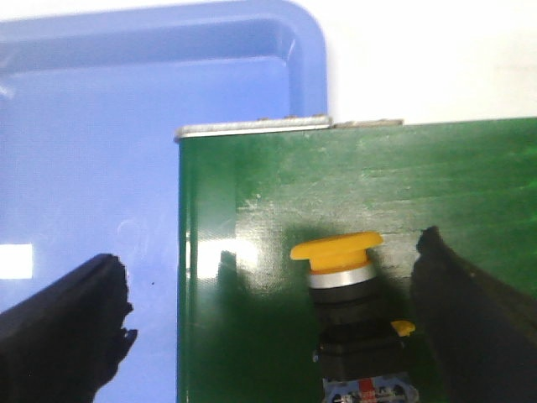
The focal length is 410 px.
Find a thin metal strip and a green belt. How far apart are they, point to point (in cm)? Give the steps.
Thin metal strip: pixel (252, 126), depth ~ 20.7 cm
Green belt: pixel (470, 185), depth ~ 19.1 cm
Difference in the image plane ~ 10.5 cm
Depth difference = 20.7 - 19.1 = 1.6 cm
Straight-line distance = sqrt(difference in the image plane**2 + depth difference**2) = sqrt(10.5**2 + 1.6**2) = 10.6 cm
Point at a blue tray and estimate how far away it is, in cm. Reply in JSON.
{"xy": [101, 151], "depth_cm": 28.5}
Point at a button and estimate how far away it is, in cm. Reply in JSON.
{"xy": [340, 290], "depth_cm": 17.4}
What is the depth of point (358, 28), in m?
0.271
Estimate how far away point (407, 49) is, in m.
0.264
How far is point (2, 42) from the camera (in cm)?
27.0
